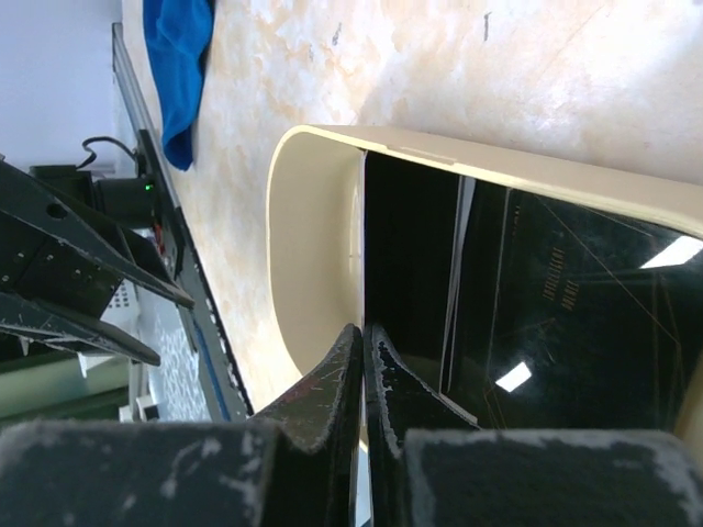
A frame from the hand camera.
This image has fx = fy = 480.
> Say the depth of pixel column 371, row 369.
Relative to the camera, pixel column 371, row 369 sits at a depth of 0.104m.
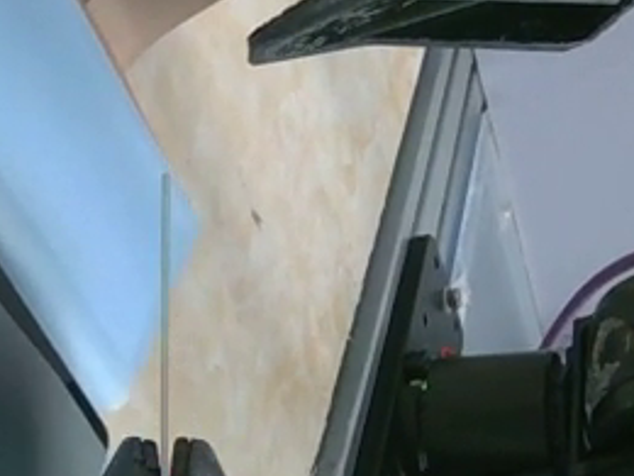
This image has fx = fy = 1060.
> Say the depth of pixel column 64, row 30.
Relative to the camera, pixel column 64, row 30 sits at a depth of 0.227m.
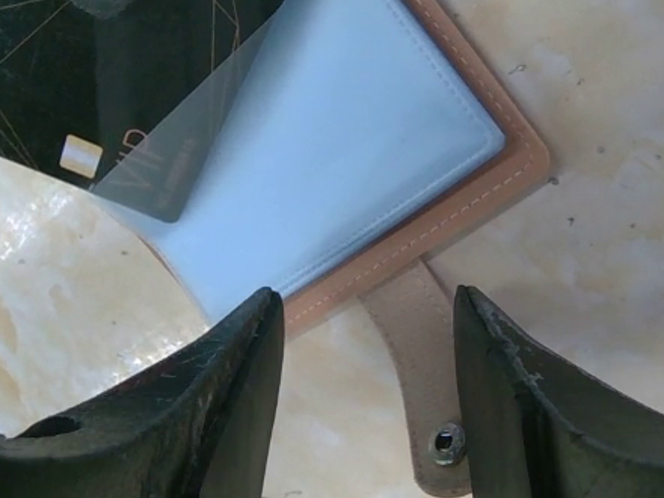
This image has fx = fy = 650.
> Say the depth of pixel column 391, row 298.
Relative to the camera, pixel column 391, row 298 sits at a depth of 0.164m.
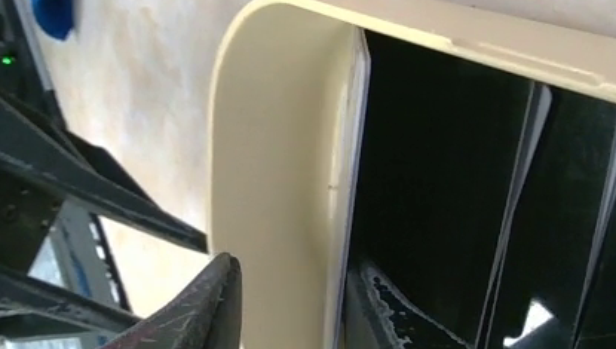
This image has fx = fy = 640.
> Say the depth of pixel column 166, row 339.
Relative to the camera, pixel column 166, row 339 sits at a depth of 0.091m.
